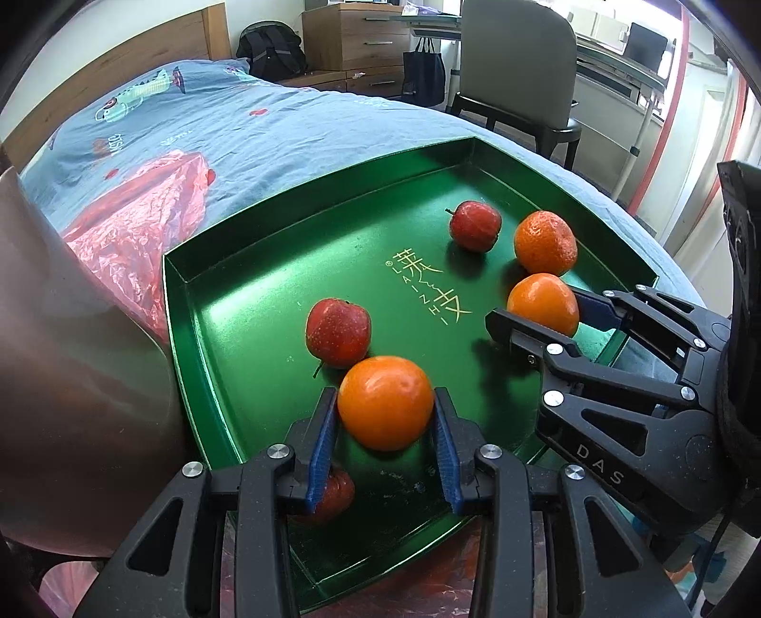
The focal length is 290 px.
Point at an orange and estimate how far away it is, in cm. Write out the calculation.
Position in the image: (384, 393)
Opposite edges: (337, 403), (433, 403)
Span in pixels = 433 − 337 = 96 px
Physical span ≈ 3.4 cm
Depth = focal length × physical span ÷ span in pixels = 290 × 3.4 ÷ 96 = 10.3 cm
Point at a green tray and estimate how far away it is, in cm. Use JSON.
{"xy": [244, 284], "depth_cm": 18.1}
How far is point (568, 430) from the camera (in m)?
0.072
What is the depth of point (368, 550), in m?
0.101
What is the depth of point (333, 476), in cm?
10.0
